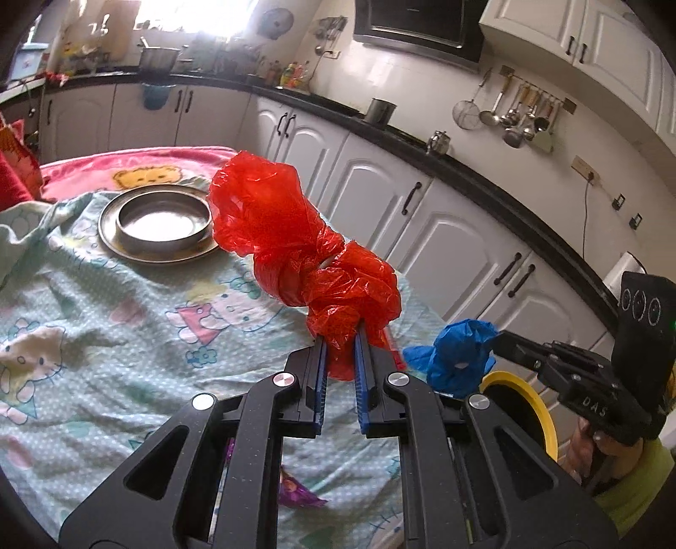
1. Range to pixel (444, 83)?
107.7 cm
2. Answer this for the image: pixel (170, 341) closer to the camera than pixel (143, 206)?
Yes
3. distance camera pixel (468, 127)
108.0 cm
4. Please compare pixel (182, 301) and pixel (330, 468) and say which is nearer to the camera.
Pixel (330, 468)
